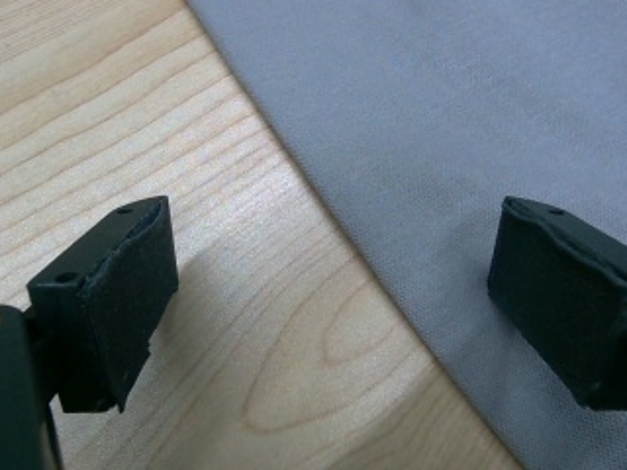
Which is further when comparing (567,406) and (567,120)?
(567,120)

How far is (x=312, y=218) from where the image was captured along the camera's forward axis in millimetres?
113

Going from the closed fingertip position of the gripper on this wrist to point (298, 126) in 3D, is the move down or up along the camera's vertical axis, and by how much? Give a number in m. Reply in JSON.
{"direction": "up", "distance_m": 0.034}

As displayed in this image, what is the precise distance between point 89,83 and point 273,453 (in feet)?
0.384

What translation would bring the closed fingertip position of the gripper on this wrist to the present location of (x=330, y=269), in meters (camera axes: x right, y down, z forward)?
(-0.004, 0.007, -0.005)

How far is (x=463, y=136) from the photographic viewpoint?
125 mm

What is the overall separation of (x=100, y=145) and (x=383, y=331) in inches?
3.64

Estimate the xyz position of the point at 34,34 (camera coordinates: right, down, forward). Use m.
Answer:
(-0.091, -0.066, 0.136)

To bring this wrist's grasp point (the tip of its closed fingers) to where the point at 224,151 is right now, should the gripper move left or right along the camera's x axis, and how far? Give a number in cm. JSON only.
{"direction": "left", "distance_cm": 3.3}

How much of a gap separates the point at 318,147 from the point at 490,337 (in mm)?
67

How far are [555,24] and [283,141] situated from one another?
0.106 metres

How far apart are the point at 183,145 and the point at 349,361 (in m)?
0.074

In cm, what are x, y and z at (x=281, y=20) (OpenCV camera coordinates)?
(-1.1, -7.2, 14.3)

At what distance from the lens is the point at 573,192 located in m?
0.119

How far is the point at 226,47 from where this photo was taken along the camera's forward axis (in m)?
0.137

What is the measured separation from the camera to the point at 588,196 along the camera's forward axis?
12.0cm

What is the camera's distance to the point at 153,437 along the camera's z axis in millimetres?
89

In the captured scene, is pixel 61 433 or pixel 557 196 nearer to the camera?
pixel 61 433

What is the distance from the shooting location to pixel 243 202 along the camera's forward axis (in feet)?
0.372

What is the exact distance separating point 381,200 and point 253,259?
3.8cm

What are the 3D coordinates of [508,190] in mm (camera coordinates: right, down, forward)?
(54, -12, 119)

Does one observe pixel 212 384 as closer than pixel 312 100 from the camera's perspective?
Yes

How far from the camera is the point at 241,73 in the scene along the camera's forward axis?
0.132 m

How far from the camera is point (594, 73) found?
14.0cm

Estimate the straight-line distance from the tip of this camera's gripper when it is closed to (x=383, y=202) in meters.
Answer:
0.016
